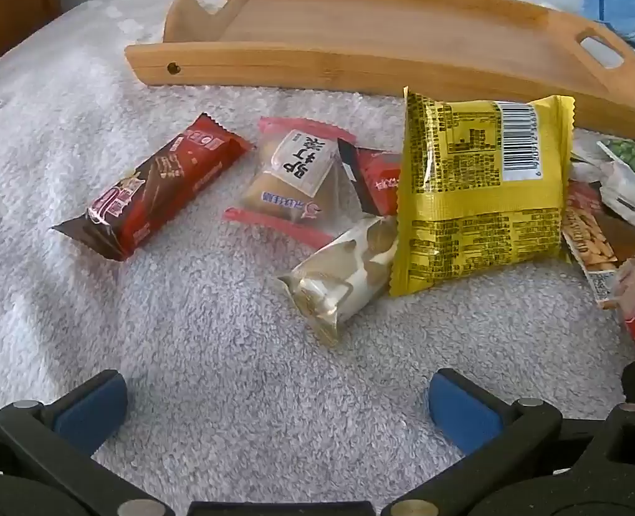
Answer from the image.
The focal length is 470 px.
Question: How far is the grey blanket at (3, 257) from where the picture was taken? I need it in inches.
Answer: Depth: 6.8 in.

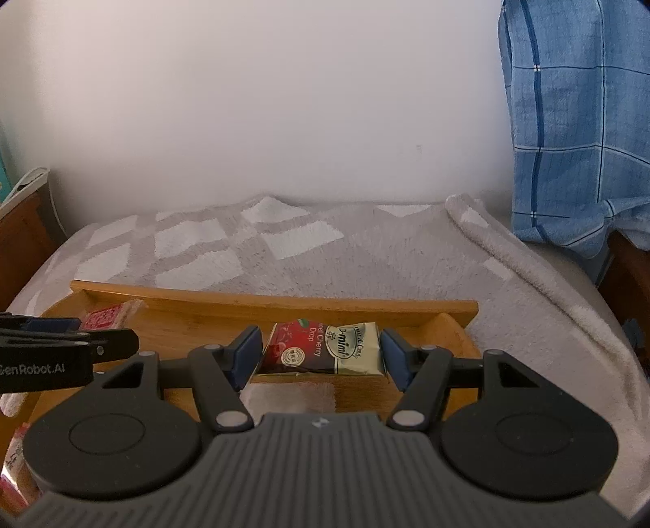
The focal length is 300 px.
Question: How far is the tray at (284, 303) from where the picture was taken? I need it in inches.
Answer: Depth: 8.2 in.

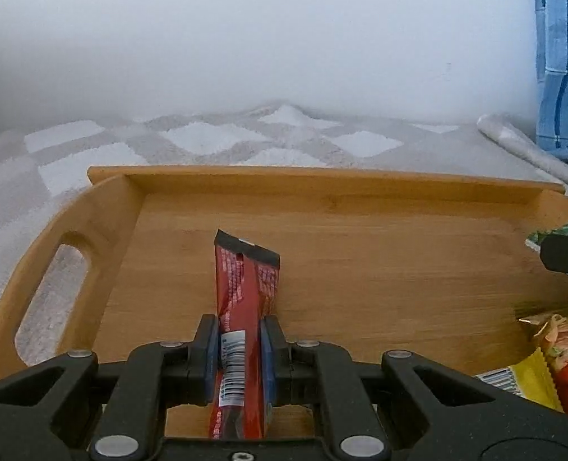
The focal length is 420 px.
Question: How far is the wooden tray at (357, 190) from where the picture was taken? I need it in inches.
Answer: Depth: 11.1 in.

